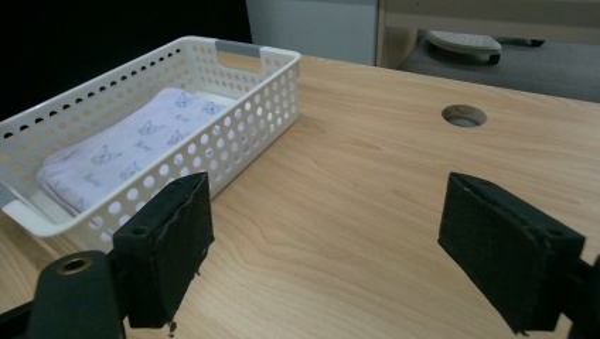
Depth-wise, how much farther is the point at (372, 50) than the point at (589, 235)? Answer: It's 119.4 cm deeper.
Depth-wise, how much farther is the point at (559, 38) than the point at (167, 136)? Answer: It's 73.0 cm deeper.
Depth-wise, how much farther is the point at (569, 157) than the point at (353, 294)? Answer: It's 7.7 cm deeper.
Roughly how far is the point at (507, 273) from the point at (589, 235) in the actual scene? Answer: The distance is about 24.5 cm.
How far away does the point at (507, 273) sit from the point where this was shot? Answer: 7.0 cm.
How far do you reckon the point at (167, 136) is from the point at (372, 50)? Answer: Straight line: 129.7 cm.
